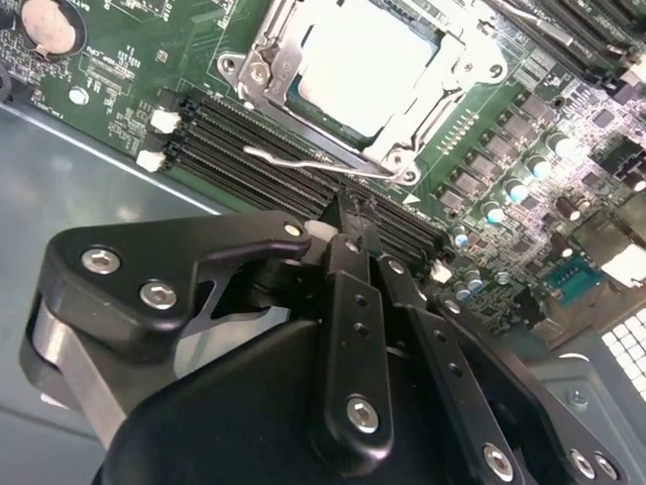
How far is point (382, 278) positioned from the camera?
0.116m

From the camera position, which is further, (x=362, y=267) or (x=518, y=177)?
(x=518, y=177)

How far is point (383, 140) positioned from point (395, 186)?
2.8cm

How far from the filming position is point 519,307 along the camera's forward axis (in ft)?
0.742

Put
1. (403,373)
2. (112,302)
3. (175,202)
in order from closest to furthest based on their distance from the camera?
1. (112,302)
2. (403,373)
3. (175,202)

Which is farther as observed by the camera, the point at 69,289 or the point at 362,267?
the point at 362,267

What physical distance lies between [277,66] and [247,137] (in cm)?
3.6

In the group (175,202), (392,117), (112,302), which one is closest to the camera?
(112,302)

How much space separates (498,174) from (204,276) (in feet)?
0.498

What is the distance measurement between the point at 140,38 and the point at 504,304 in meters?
0.228

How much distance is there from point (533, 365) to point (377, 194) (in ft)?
0.376

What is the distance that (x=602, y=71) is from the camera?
0.152m

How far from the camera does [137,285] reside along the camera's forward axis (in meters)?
0.069

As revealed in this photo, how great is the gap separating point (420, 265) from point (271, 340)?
0.146m

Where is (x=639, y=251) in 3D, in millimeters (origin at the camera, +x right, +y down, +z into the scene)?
(140, 5, 174)

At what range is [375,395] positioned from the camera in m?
0.067

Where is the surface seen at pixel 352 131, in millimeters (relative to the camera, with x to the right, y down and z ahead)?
(14, -48, 175)

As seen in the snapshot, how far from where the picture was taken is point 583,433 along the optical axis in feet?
0.283

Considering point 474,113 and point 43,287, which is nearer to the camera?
point 43,287

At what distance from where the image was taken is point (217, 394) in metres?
0.062

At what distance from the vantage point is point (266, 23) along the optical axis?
151mm

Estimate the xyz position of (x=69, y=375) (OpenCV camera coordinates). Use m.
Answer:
(-0.045, 0.024, 0.070)

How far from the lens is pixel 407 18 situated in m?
0.150
